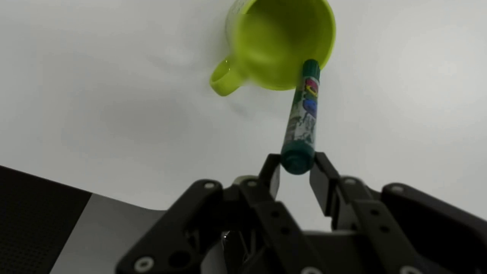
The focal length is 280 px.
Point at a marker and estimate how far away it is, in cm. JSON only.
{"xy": [298, 145], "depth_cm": 15.4}
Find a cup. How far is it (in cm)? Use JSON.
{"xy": [279, 31], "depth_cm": 30.4}
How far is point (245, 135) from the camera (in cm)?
37.2
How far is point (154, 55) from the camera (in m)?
0.308
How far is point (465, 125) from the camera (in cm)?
42.0
